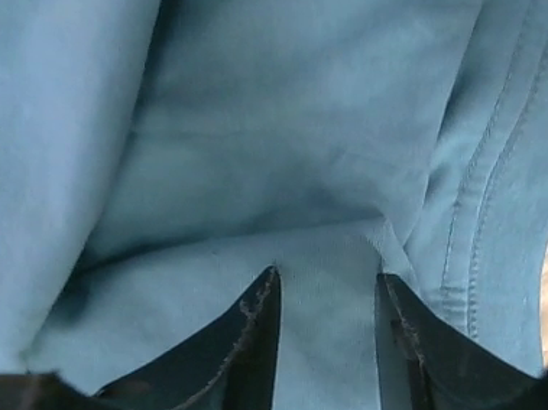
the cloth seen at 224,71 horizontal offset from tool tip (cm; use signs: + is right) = -2.5
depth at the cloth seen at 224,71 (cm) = 13.4
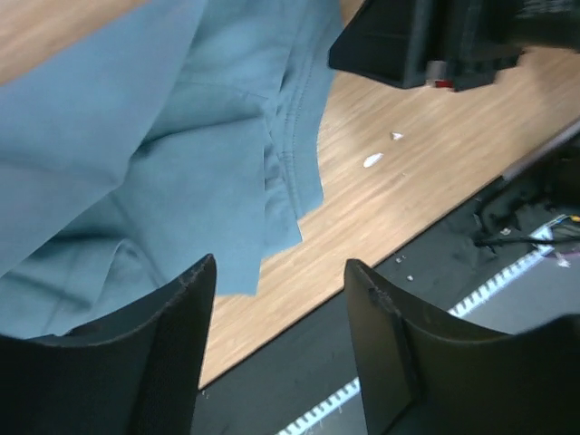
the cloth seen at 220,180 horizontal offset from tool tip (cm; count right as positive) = -4.8
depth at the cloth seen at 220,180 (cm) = 26.4
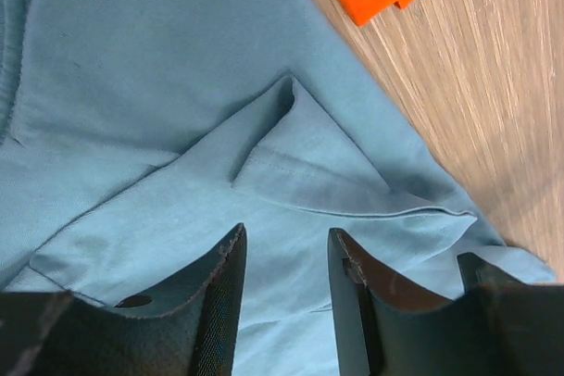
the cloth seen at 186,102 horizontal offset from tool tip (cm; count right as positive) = -4.2
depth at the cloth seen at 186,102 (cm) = 15.0
